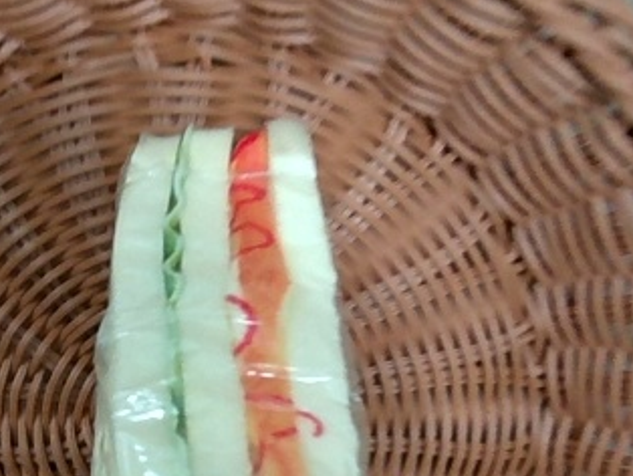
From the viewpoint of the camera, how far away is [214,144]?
0.638ft

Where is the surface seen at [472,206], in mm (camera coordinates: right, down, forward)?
(43, -8, 233)

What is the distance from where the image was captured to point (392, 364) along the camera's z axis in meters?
0.235

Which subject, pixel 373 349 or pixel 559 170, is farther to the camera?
pixel 373 349

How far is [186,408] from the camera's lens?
14.4 centimetres

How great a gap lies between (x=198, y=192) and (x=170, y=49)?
0.168 feet

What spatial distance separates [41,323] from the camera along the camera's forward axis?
0.724ft

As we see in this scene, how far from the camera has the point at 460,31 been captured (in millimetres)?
194

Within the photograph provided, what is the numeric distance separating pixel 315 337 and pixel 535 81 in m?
0.083

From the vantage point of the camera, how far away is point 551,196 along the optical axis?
0.217 metres

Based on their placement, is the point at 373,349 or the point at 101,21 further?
the point at 373,349

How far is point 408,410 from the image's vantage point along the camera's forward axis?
0.782ft

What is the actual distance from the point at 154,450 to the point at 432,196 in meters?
0.119

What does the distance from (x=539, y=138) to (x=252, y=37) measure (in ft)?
0.252

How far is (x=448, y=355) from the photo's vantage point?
0.237 meters

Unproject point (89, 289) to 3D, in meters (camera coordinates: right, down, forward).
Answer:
(-0.066, 0.015, 0.221)

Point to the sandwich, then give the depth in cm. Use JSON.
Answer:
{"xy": [236, 438], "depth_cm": 14.3}
